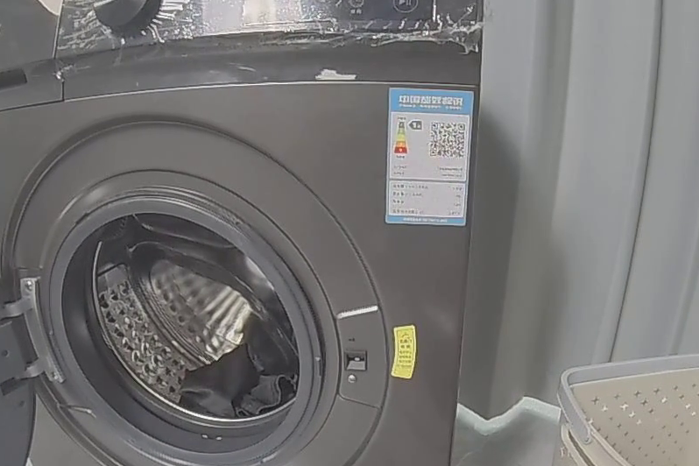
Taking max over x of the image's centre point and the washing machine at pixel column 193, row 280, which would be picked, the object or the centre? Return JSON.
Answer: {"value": "the centre"}
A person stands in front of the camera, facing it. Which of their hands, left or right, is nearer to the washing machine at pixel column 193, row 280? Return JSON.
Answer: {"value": "right"}
